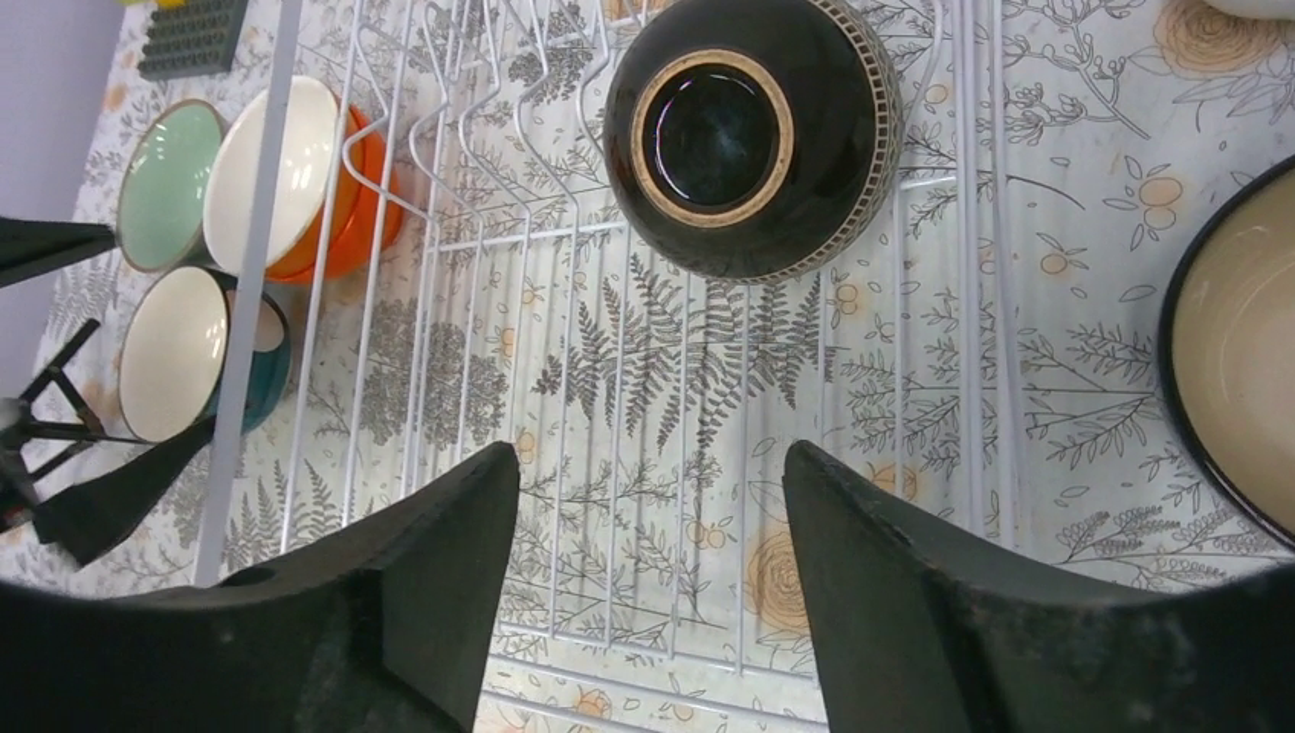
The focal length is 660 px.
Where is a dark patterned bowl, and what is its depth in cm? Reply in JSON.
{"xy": [753, 141], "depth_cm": 20.1}
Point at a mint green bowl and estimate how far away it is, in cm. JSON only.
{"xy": [164, 184], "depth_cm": 46.0}
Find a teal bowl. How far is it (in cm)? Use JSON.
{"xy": [177, 335], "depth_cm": 40.8}
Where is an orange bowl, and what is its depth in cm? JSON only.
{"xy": [353, 243], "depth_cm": 36.5}
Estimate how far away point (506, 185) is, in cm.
38.4
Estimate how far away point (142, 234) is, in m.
0.450
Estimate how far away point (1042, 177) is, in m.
0.259
